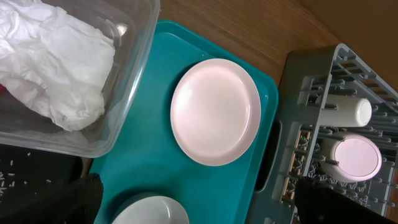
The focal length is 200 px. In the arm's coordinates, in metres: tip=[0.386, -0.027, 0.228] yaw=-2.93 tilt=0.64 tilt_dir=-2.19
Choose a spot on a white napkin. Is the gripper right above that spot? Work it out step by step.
White napkin: pixel (56, 68)
Spot straight below the gripper: (124, 128)
Gap right in the picture ≈ -0.080 m
Gap up in the picture ≈ 0.077 m
Picture right, in the arm's axes = (cos(yaw), sin(yaw)) = (cos(-2.93), sin(-2.93)) = (-0.978, -0.210)
Picture up, in the arm's axes = (-sin(yaw), cos(yaw)) = (0.210, -0.978)
Move = gap right * picture right + gap up * picture up = -0.080 * (-0.978, -0.210) + 0.077 * (0.210, -0.978) = (0.094, -0.059) m
Goal = tip + move = (0.386, -0.027) + (0.094, -0.059) = (0.480, -0.086) m
Distance to move = sqrt(0.094^2 + (-0.059)^2) = 0.111 m
Lined up (within 0.02 m)? 0.111 >= 0.02, so no
